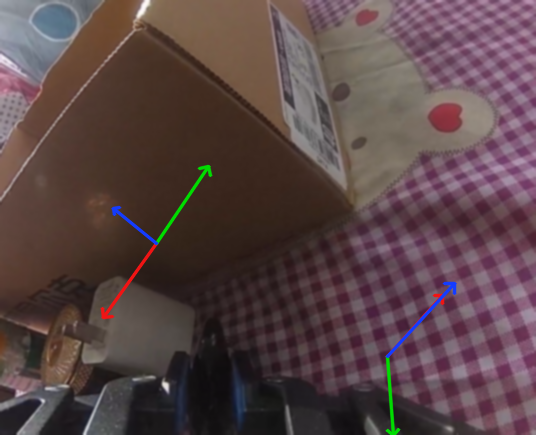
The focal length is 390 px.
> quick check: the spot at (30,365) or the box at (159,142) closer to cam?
The box at (159,142).
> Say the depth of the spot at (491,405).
Around 0.093 metres.
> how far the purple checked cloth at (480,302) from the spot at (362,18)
Around 0.184 metres.
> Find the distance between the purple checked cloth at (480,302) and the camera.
Around 0.110 metres.
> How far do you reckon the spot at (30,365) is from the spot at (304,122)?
Around 0.219 metres.
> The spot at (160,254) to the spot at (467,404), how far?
Around 0.143 metres.
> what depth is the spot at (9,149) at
Around 0.337 metres.
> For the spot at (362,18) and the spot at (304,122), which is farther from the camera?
The spot at (362,18).
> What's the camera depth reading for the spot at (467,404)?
Around 0.098 metres.
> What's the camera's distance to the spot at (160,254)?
Around 0.181 metres.
